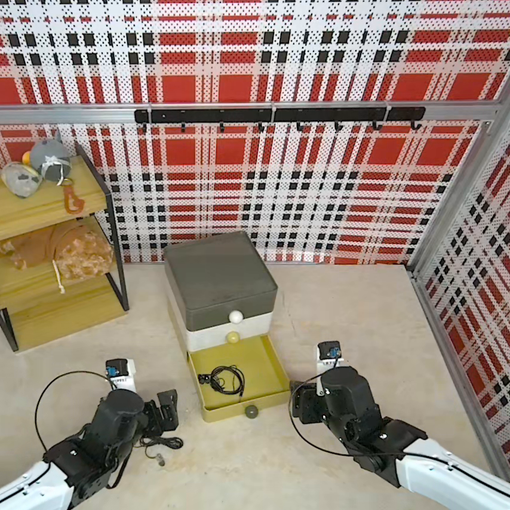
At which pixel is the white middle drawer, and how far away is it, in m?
(260, 326), 0.969 m
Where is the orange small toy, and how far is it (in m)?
(74, 205), 0.872 m
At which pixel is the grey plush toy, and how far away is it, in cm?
(51, 157), 87.3 cm
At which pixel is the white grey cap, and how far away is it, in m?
(22, 179), 0.848 m
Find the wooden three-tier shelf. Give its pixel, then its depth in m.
(46, 264), 0.967 m
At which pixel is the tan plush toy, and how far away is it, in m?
(80, 249), 0.900 m
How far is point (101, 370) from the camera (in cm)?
72.5
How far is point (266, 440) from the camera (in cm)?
92.3
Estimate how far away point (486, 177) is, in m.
0.999
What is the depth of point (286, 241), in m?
1.245
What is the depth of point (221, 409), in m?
0.901
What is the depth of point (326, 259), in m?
1.271
